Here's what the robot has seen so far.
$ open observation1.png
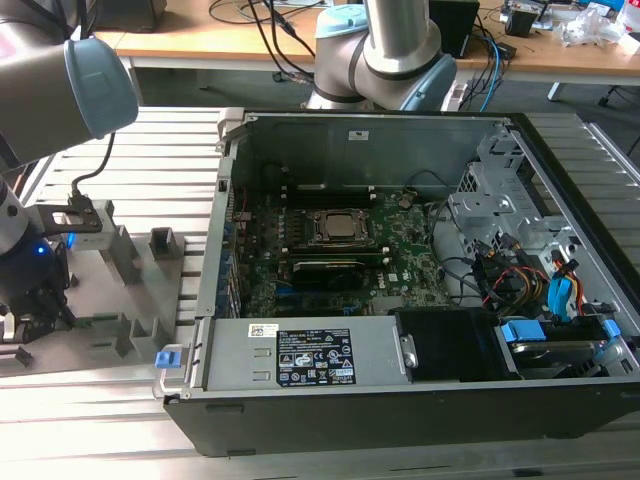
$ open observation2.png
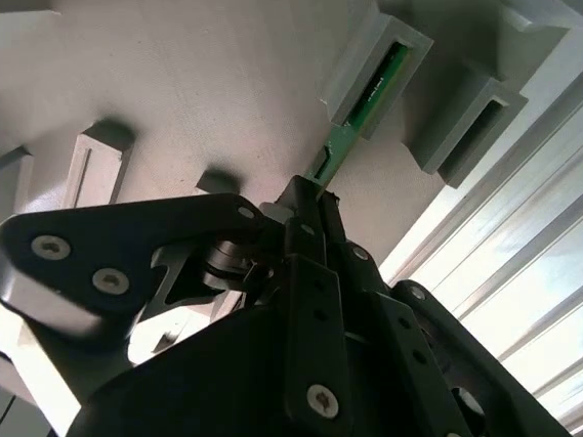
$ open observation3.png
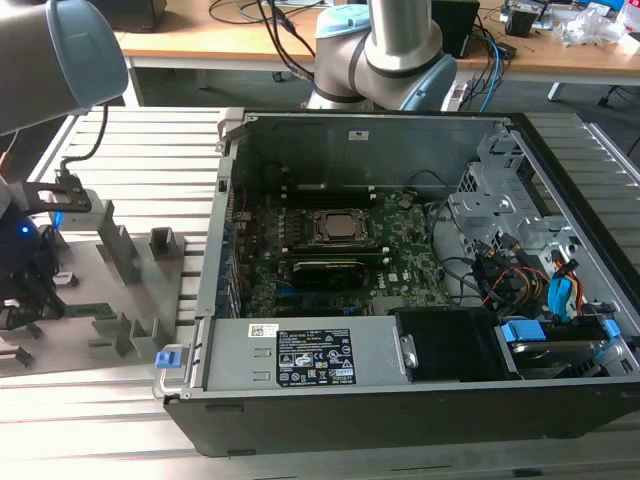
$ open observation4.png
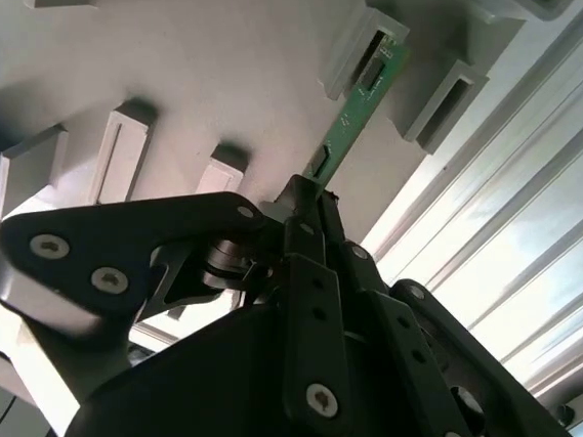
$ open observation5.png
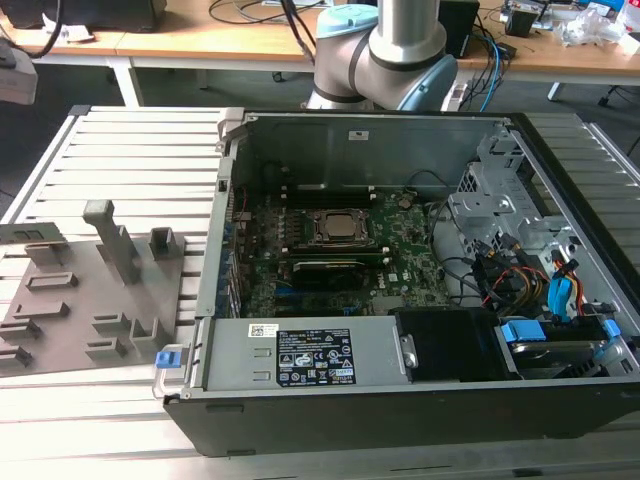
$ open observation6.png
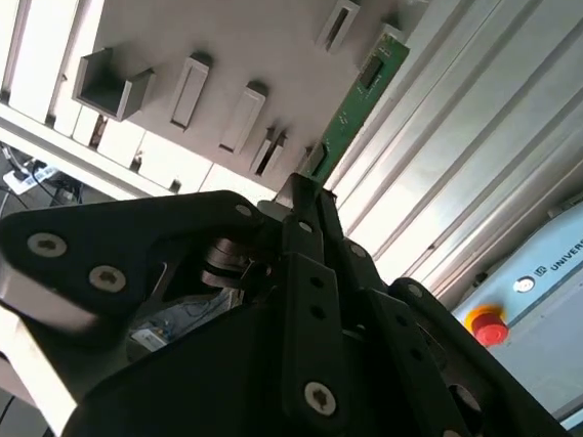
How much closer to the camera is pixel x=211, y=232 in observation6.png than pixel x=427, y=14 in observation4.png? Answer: 6.1 centimeters
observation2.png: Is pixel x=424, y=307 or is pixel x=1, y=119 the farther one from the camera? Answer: Pixel x=1, y=119
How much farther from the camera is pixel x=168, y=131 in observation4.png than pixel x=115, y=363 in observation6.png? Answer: 12.1 centimeters
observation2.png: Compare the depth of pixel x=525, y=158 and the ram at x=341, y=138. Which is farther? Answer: Pixel x=525, y=158
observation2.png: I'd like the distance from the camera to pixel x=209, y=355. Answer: 7.1 centimeters
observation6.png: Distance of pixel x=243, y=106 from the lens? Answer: 31.7 centimeters
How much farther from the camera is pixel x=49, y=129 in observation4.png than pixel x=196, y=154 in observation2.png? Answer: 2.6 centimeters
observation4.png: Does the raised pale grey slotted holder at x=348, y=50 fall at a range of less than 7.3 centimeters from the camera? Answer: No
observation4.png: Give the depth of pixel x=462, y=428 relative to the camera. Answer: 7.2 centimeters
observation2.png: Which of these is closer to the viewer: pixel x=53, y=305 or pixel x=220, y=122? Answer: Pixel x=53, y=305
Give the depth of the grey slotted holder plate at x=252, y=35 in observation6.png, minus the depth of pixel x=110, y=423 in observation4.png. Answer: 24.5 centimeters
